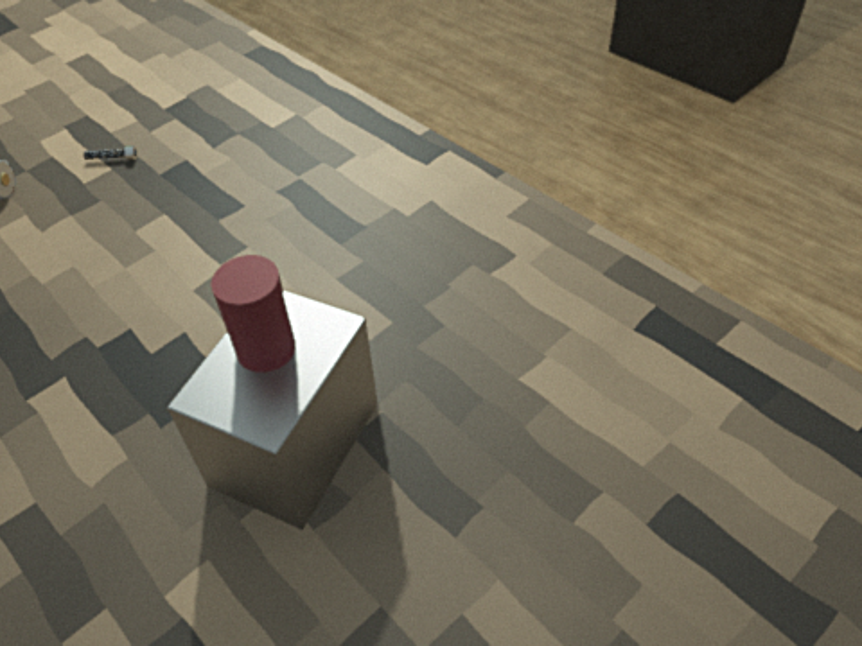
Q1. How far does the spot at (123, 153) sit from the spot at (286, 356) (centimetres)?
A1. ~23.3 centimeters

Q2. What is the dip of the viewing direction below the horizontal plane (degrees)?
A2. ~49 deg

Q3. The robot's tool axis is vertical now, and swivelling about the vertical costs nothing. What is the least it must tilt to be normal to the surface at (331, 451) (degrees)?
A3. ~90 deg

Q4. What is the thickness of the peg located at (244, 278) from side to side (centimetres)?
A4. ~2.1 centimeters

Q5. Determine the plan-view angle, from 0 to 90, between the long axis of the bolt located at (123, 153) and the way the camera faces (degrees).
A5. ~89 deg

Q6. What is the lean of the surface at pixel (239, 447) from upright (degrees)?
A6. ~1 deg

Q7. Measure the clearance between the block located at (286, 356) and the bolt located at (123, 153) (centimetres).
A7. ~18.4 centimeters

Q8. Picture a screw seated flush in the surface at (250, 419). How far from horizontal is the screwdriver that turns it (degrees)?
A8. ~90 deg

